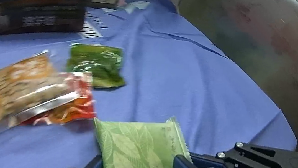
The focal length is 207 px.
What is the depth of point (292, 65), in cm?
39.6
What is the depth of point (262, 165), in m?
0.149
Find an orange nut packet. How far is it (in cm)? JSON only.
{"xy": [21, 90], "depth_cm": 15.0}
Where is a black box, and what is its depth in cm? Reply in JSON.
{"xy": [26, 4], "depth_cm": 23.1}
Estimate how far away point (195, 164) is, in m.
0.162
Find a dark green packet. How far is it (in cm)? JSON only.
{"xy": [96, 68], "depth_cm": 22.6}
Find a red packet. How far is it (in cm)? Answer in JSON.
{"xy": [73, 104], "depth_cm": 17.4}
